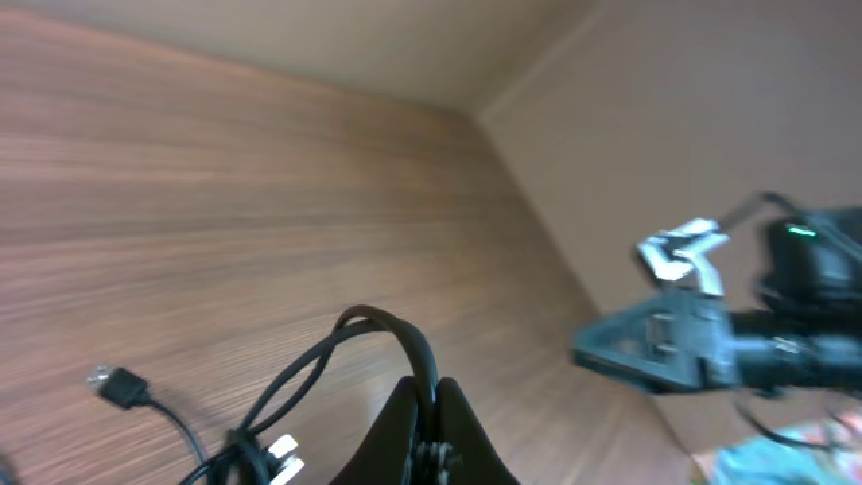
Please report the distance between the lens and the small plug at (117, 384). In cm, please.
Around 27.8 cm.
